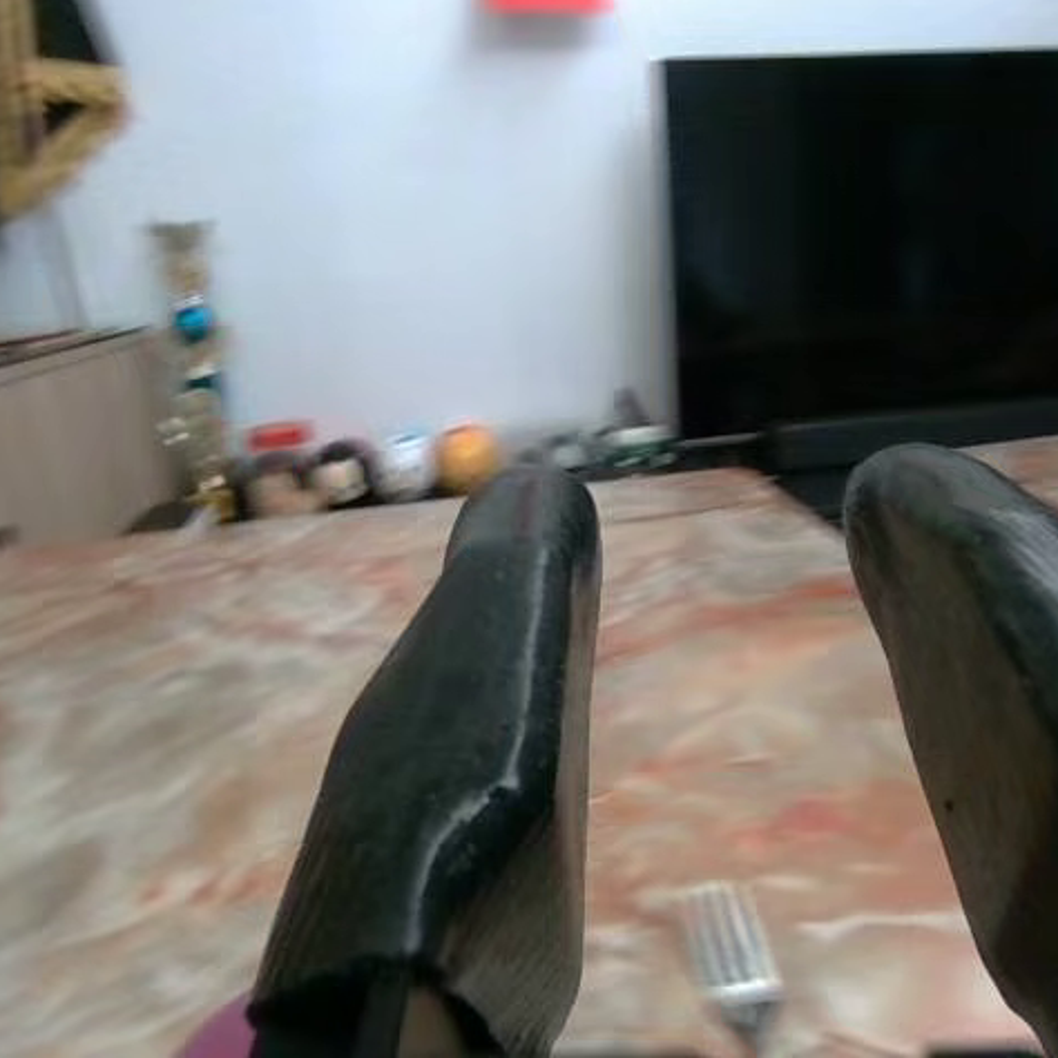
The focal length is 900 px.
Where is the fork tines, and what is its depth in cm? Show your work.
Location: (731, 947)
Opposite edges: (697, 981), (773, 954)
Size in the image = √((773 - 697)² + (981 - 954)²) = 81 px
Real size ≈ 3.1 cm
Distance = focal length × real size / size in the image = 900 × 3.1 / 81 = 34.4 cm
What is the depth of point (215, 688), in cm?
57.9
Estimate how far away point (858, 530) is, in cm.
10.2
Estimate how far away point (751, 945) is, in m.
0.34
